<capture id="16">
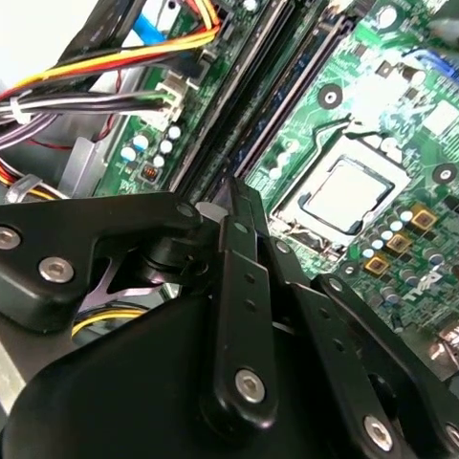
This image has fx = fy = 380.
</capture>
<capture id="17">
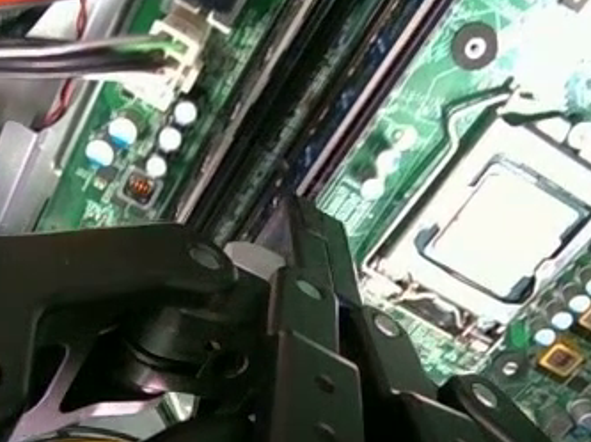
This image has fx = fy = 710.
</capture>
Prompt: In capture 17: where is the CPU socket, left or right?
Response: right

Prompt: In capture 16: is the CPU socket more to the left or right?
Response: right

